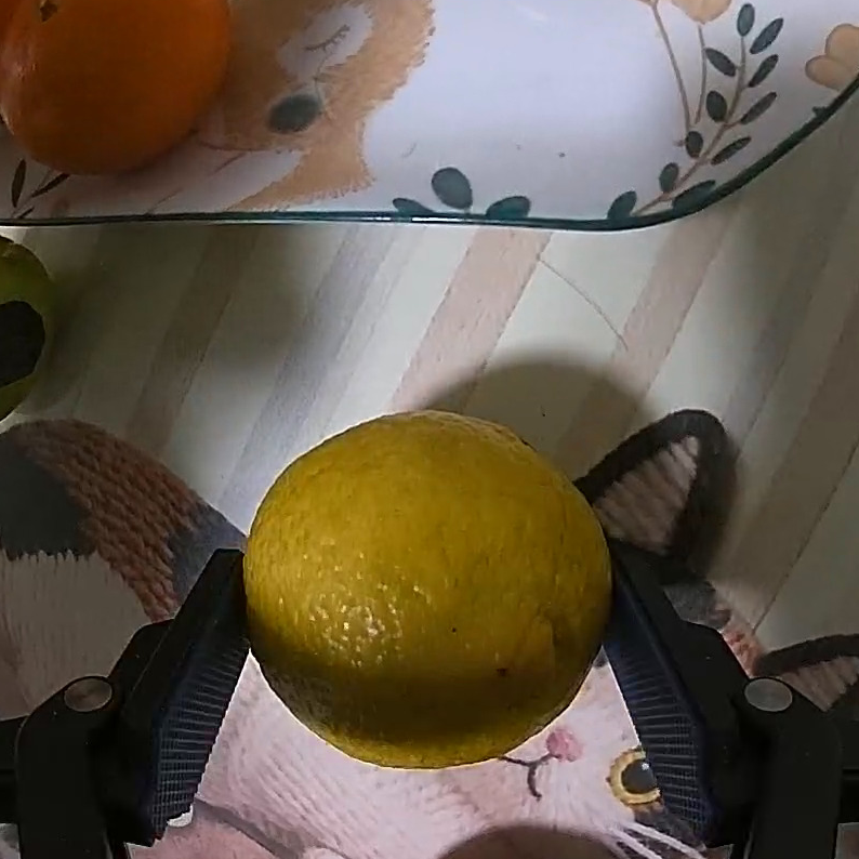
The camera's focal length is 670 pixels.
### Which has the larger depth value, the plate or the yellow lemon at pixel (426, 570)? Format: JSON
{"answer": "plate"}

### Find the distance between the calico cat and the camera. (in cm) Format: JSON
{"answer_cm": 17.6}

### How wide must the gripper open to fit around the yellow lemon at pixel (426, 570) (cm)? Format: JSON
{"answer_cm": 5.5}

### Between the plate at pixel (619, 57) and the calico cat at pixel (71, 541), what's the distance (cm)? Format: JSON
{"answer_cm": 19.5}

